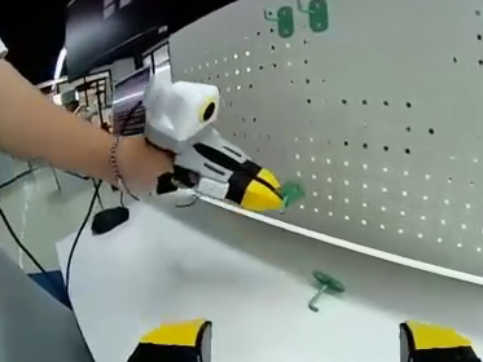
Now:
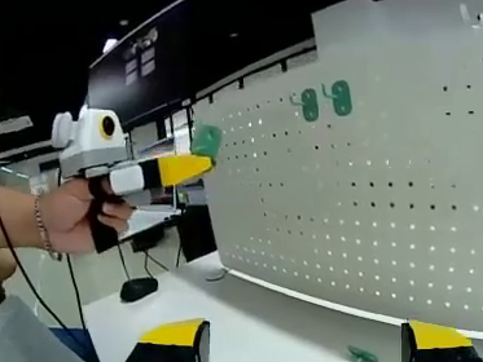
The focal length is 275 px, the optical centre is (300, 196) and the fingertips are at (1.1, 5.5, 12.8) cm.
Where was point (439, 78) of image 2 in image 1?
[425, 13]
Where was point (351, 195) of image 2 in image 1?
[326, 126]
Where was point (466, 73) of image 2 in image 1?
[457, 14]
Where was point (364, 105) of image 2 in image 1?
[342, 24]
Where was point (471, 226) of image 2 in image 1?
[449, 173]
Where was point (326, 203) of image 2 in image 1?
[300, 130]
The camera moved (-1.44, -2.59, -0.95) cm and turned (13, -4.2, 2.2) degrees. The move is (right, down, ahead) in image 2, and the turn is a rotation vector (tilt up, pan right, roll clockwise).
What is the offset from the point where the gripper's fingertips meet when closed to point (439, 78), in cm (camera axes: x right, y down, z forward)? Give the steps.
Match in image 1: (425, 13)
Lens distortion: too large to triangulate
Depth by eye: about 24.7 cm
Right of the camera: about 14.8 cm
Down from the camera: about -12.7 cm
From the fingertips = (right, down, depth) - fingertips = (14.8, -12.7, 24.7) - (1.1, 5.5, 12.8) = (13.7, -18.2, 11.9) cm
Between the fingers? no
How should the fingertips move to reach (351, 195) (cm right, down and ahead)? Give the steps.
Match in image 1: (326, 126)
Lens distortion: too large to triangulate
Depth by eye: about 35.7 cm
Right of the camera = (x - centre x) * depth / focal length = (351 - 300) * 35.7 / 275 = 6.6 cm
Down from the camera = (y - centre y) * depth / focal length = (195 - 196) * 35.7 / 275 = -0.1 cm
From the fingertips = (right, down, depth) - fingertips = (6.6, -0.1, 35.7) - (1.1, 5.5, 12.8) = (5.5, -5.6, 22.9) cm
Between the fingers? no
